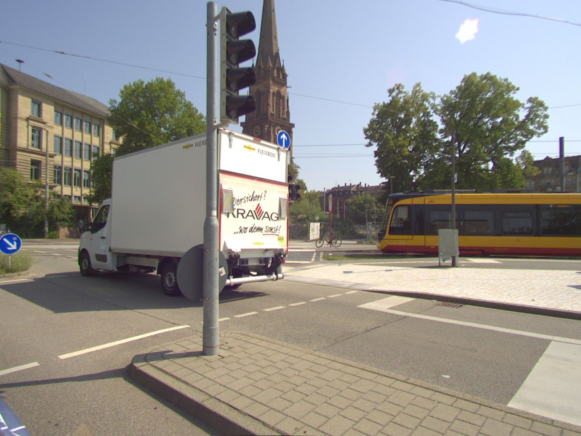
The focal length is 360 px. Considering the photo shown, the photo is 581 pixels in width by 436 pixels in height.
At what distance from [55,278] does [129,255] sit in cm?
278

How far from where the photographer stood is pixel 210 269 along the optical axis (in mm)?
7014

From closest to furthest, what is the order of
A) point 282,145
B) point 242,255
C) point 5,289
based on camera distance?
point 242,255 < point 282,145 < point 5,289

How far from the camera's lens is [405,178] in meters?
46.0

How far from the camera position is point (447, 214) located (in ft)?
69.7

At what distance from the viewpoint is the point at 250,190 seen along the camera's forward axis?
658 centimetres

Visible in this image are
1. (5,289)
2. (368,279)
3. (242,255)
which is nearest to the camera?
(242,255)

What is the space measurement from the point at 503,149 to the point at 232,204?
47.4 metres

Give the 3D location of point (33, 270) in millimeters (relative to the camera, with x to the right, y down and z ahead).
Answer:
(-8062, 1613, 11047)

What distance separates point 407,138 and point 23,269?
45219mm

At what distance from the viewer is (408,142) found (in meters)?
47.2

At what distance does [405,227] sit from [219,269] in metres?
14.8

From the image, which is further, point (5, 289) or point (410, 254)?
point (410, 254)

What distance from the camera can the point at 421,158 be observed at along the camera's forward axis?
1955 inches

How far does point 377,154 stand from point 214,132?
48.1 m

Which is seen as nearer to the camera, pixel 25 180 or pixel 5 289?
pixel 5 289

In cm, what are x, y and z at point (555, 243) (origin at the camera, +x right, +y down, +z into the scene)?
(1303, 125, 1843)

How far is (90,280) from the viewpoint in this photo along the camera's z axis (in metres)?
9.69

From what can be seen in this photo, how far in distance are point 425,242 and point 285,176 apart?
13.8m

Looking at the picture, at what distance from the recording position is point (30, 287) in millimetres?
8508

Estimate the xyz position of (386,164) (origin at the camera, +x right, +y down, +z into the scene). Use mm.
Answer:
(13768, -7484, 52594)

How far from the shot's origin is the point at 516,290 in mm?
8411

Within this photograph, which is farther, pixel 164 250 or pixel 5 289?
pixel 5 289
